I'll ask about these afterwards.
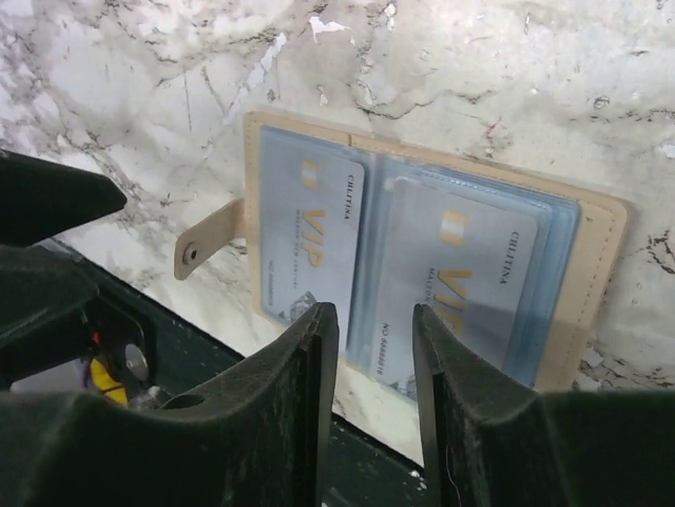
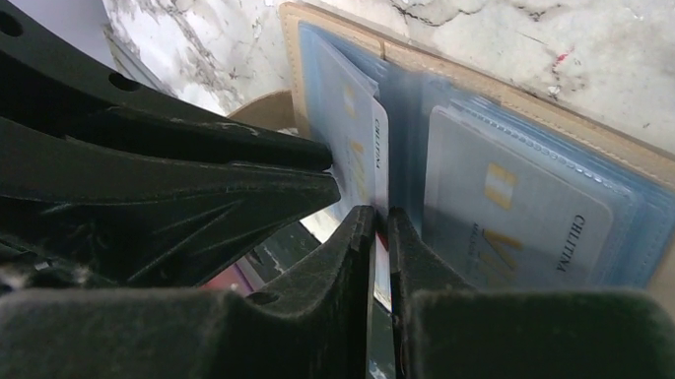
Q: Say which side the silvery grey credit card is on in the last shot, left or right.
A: Right.
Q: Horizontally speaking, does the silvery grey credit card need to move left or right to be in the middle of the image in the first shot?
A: Left.
